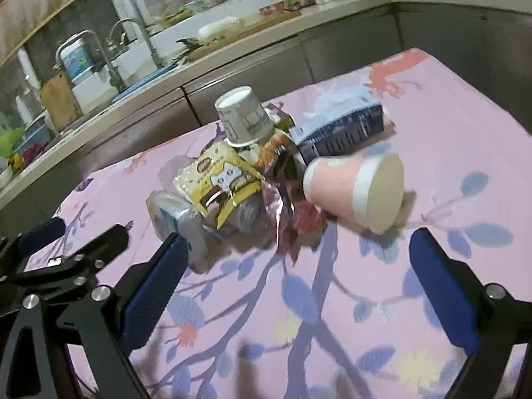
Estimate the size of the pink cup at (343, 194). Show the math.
Physical size: about 9.8 cm
Opposite edges: (304, 194), (403, 194)
Size in the image = 403 - 304 = 99 px
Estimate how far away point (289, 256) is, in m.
0.272
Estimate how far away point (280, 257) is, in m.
0.275
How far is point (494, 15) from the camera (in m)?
0.491
